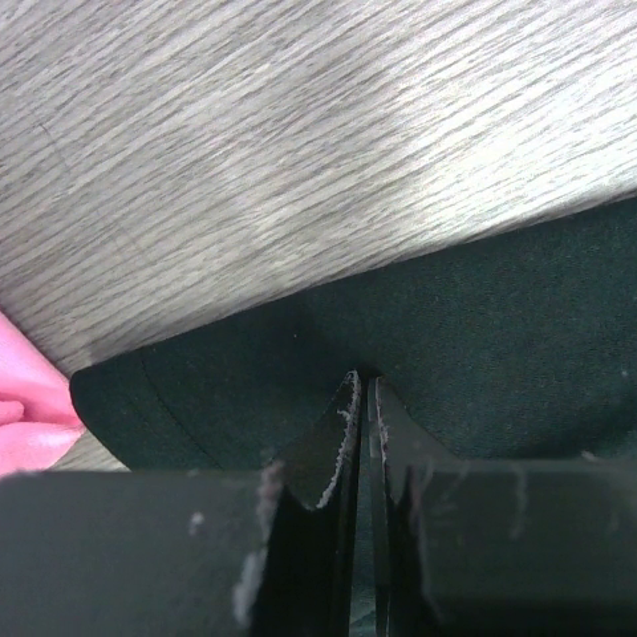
- left or right of the gripper, the black cloth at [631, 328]?
= right
